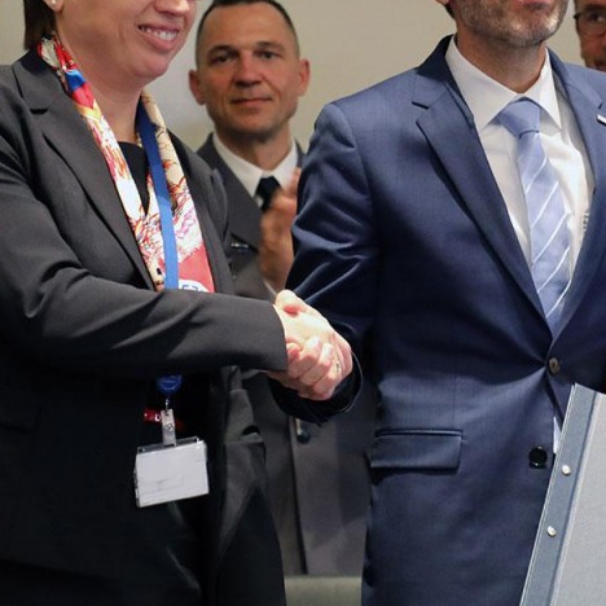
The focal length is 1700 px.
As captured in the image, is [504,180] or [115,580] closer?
[115,580]

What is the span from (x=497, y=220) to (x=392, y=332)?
21cm

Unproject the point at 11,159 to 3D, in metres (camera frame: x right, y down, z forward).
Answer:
(-0.35, -0.17, 2.03)

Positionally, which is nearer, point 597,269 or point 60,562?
point 60,562

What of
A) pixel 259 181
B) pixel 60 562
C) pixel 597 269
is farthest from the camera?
pixel 259 181

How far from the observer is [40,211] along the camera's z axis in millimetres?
1995

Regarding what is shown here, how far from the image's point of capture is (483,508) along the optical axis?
2.27m

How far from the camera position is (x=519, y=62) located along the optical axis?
8.04ft

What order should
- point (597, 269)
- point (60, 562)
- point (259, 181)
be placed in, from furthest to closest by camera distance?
point (259, 181), point (597, 269), point (60, 562)

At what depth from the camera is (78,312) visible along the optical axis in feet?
6.32

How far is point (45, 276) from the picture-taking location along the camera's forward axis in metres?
1.95

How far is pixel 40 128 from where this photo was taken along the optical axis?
2.08m

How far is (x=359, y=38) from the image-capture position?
4.60 metres

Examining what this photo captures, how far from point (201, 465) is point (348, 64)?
2.67m

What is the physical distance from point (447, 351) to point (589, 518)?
42cm

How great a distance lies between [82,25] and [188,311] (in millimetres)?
450

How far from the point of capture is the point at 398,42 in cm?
464

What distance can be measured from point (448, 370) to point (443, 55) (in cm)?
52

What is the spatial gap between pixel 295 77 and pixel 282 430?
1.00 meters

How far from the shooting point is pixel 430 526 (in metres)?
2.27

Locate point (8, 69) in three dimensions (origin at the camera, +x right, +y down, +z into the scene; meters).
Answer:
(-0.37, -0.30, 2.15)

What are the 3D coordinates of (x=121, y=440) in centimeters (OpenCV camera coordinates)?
(-22, 16, 202)

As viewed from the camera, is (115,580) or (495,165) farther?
(495,165)
